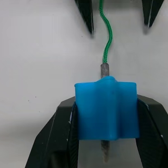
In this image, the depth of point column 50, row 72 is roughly 4 in.
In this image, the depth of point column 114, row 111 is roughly 3 in.
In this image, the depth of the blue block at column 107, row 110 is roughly 3 in.
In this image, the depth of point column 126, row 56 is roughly 4 in.
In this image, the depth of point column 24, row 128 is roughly 4 in.
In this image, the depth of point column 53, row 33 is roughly 5 in.
